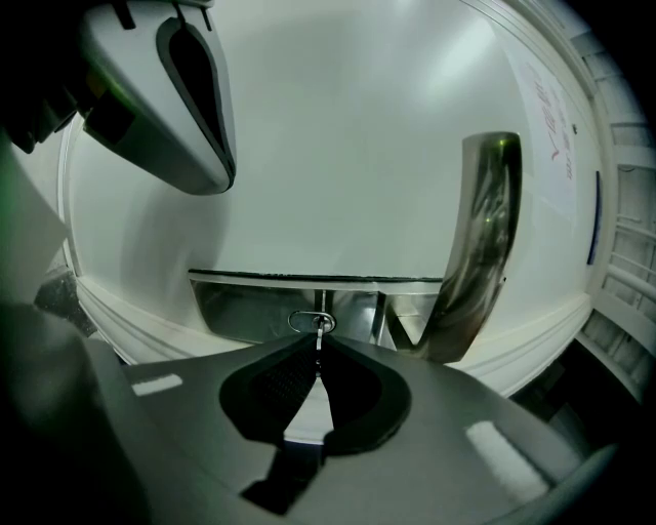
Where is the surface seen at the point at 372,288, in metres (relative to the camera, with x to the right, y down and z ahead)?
(0.037, 0.023, 0.120)

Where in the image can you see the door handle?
[482, 241]

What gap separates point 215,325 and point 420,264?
21.1 cm

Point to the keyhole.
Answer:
[302,320]

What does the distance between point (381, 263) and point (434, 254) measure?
0.049 meters

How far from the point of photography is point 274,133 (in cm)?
9.3

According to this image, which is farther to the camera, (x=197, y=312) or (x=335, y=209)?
(x=197, y=312)

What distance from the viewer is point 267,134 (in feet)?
0.307

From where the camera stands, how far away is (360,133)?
9.3 centimetres

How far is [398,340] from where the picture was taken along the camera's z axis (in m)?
0.117

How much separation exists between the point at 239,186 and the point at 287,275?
3.23 inches

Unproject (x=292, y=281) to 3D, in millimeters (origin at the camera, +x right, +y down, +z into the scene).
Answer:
(-28, 18, 126)

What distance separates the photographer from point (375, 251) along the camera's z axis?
4.74 inches

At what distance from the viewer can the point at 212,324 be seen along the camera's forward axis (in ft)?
0.450

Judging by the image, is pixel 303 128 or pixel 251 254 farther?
pixel 251 254

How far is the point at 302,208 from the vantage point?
111 mm

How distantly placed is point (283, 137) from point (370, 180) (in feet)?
0.237

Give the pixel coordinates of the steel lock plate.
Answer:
(241, 305)

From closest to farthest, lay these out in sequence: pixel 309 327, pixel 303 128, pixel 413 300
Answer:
pixel 303 128 → pixel 413 300 → pixel 309 327

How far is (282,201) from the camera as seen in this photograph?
0.110 metres
